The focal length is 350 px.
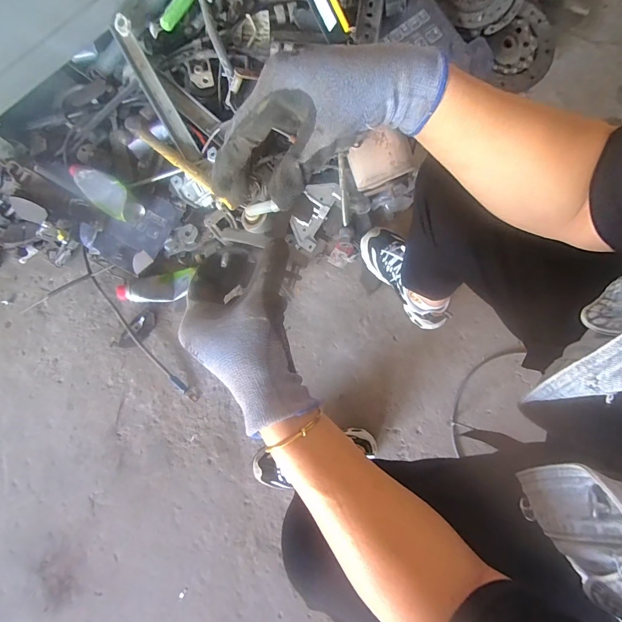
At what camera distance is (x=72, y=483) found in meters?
0.762

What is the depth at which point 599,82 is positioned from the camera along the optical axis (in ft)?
3.056

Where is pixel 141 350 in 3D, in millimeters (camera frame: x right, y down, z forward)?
(-396, 94, 810)

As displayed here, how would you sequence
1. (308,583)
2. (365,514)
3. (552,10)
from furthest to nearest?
1. (552,10)
2. (308,583)
3. (365,514)

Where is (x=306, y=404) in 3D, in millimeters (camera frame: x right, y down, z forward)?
(-3, 68, 254)

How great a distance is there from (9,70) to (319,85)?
0.876 metres

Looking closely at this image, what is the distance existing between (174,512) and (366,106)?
33.30 inches

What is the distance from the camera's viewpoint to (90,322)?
0.829 meters

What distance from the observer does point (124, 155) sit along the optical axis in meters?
0.812

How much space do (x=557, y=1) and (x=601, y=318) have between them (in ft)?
3.776

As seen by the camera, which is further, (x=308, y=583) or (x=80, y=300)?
(x=80, y=300)

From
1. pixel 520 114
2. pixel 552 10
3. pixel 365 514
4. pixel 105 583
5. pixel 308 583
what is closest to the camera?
pixel 365 514

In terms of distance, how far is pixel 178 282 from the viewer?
0.821 meters

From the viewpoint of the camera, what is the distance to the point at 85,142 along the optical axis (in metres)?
0.837

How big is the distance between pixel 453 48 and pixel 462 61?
1.57 inches

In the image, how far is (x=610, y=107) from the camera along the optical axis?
36.59 inches

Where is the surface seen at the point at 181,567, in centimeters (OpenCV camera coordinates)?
(-27.7, 54.9, 73.5)

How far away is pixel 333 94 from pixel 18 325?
0.949 metres

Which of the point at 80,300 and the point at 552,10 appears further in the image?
the point at 552,10

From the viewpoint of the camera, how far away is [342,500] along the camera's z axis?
0.239 metres

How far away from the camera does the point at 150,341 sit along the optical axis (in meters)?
0.811

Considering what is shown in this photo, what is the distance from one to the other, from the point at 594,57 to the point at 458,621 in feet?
4.253

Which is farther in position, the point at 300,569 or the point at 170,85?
the point at 170,85
